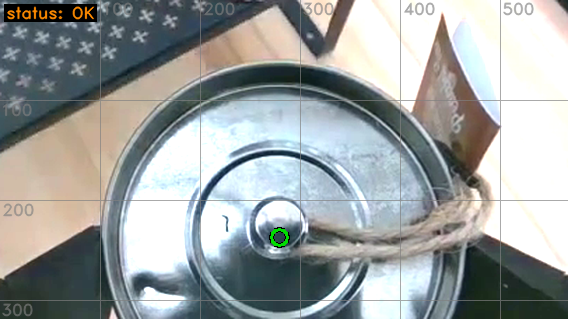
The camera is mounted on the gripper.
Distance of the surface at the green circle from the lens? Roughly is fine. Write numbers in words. nine centimetres
